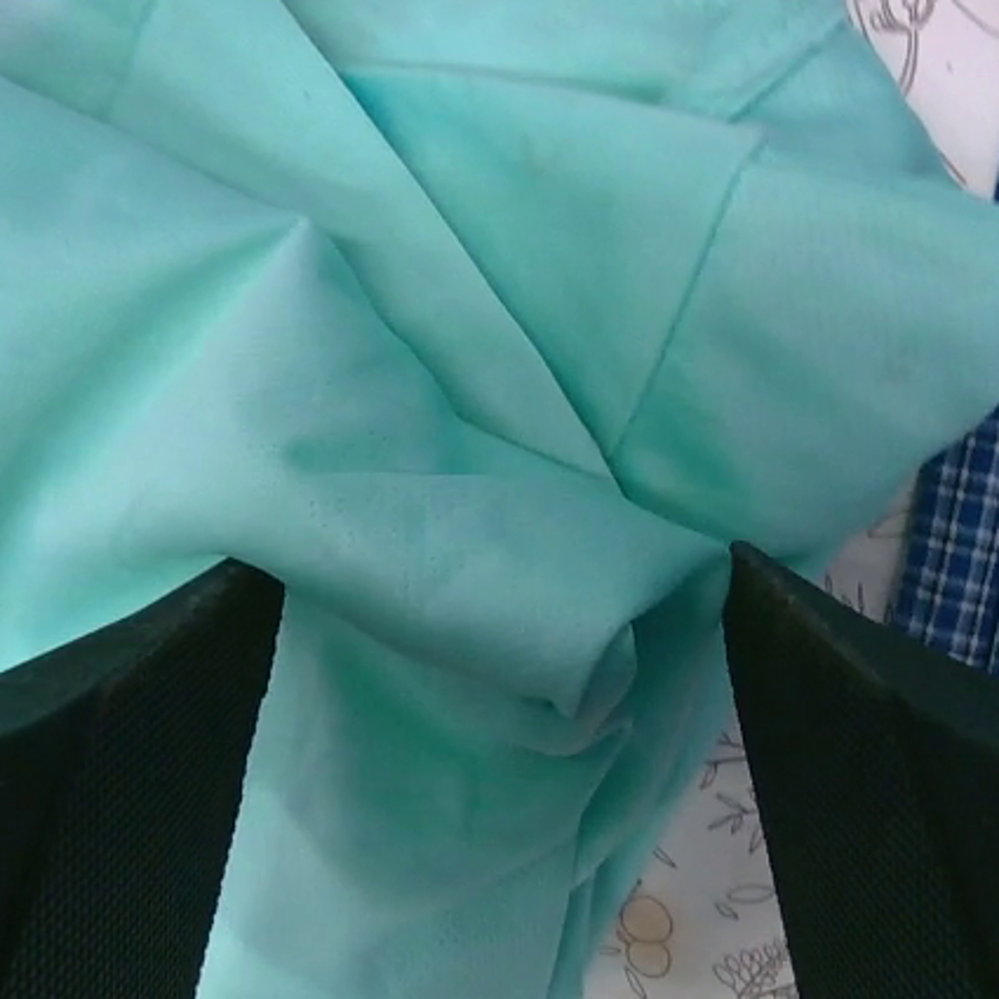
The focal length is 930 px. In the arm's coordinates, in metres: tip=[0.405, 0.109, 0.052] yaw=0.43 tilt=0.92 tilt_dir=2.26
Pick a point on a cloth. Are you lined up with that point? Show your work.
Cloth: pixel (487, 398)
Spot straight below the gripper: (497, 564)
Offset right in the picture ~ -0.005 m
Offset up in the picture ~ 0.027 m
Picture right, in the arm's axes = (cos(yaw), sin(yaw)) = (cos(0.43), sin(0.43)) = (0.909, 0.417)
Picture up, in the arm's axes = (-sin(yaw), cos(yaw)) = (-0.417, 0.909)
Move = offset right * picture right + offset up * picture up = -0.005 * (0.909, 0.417) + 0.027 * (-0.417, 0.909) = (-0.016, 0.022) m
Goal = tip + move = (0.405, 0.109) + (-0.016, 0.022) = (0.389, 0.131) m
Distance to move = sqrt((-0.016)**2 + 0.022**2) = 0.027 m
Lined up (within 0.02 m)? 0.027 >= 0.02, so no
